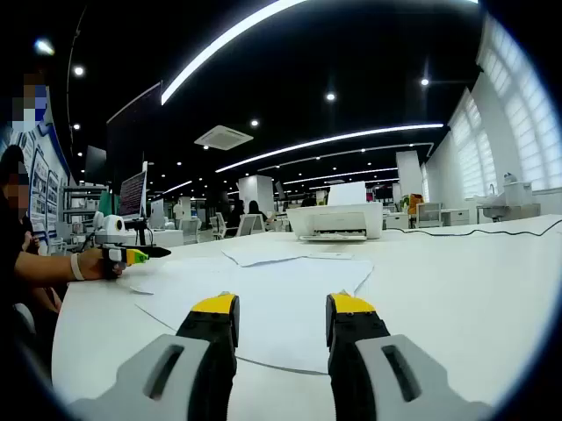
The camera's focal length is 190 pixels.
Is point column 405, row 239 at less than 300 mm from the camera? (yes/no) no
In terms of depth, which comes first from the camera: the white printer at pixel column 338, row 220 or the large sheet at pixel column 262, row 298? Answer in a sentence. That's the large sheet.
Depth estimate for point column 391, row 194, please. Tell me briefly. Maybe 5246 mm.
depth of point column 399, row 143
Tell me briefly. Around 4236 mm.
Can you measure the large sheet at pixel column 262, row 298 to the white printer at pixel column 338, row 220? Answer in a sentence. The distance is about 582 mm.
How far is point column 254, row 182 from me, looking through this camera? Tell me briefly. Somewhere near 5599 mm.
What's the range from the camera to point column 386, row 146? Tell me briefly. 4486 mm or so.
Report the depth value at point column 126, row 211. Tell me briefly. Depth: 762 mm.
